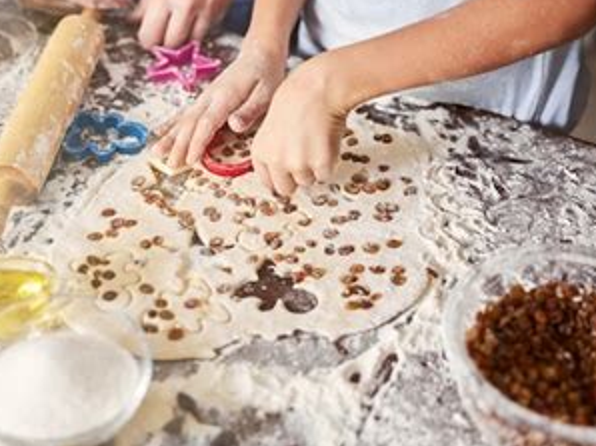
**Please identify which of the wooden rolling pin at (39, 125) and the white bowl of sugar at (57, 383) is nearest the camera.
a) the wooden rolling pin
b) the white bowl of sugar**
b

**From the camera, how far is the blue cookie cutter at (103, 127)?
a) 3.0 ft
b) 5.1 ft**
b

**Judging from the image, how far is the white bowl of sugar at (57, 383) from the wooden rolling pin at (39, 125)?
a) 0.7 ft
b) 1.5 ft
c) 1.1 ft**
c

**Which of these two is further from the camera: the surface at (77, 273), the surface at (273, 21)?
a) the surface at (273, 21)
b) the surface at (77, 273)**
a

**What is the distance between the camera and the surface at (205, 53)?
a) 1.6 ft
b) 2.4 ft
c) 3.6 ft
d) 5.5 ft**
d

